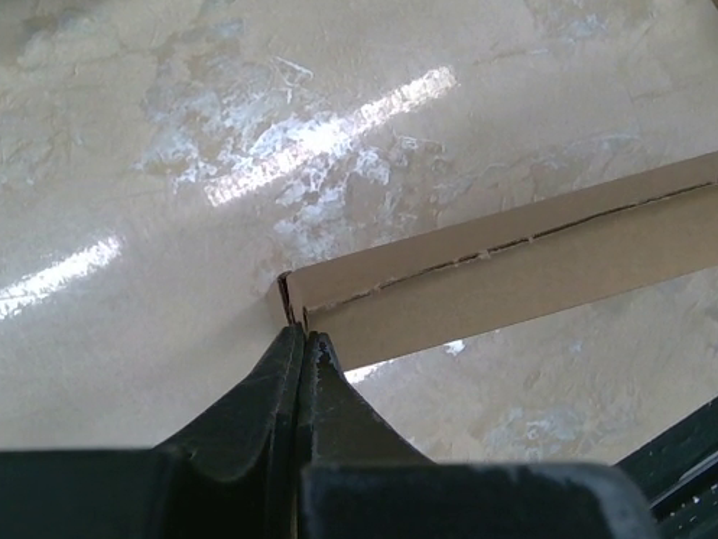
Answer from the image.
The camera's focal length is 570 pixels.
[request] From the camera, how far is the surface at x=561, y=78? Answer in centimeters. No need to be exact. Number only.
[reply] 31
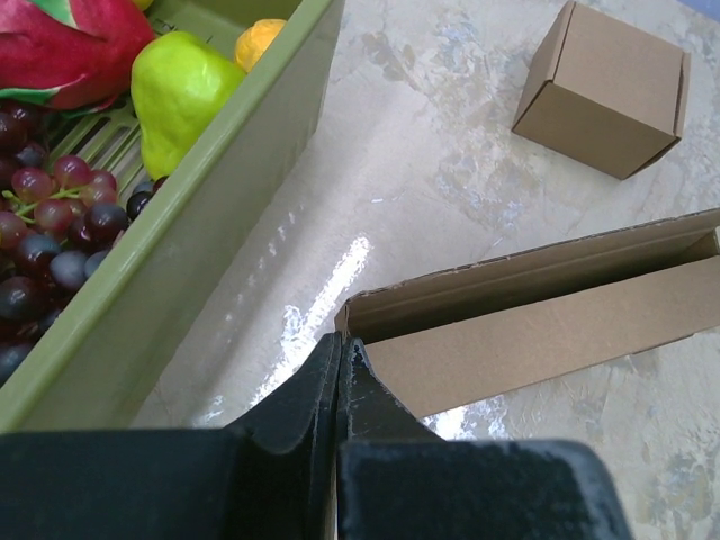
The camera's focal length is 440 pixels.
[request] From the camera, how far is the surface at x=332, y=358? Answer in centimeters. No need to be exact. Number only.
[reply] 12
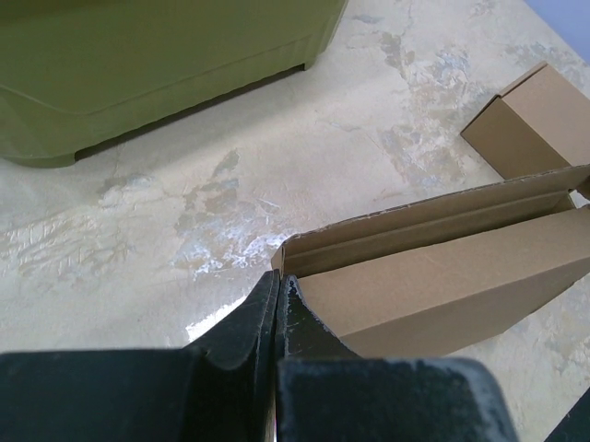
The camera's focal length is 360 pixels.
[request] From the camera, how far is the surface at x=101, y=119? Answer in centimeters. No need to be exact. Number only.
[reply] 25
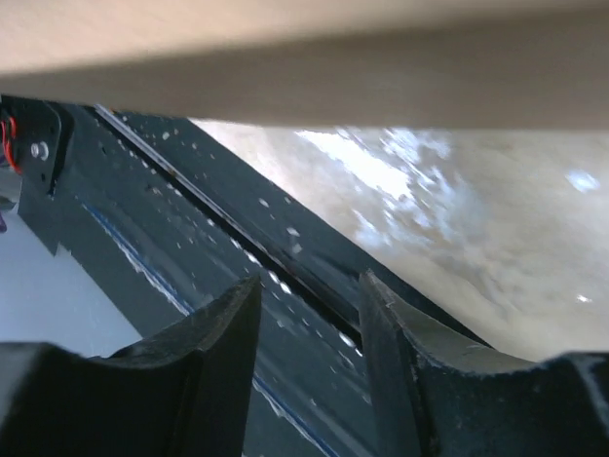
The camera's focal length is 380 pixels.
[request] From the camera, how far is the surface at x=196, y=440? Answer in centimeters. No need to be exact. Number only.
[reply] 7
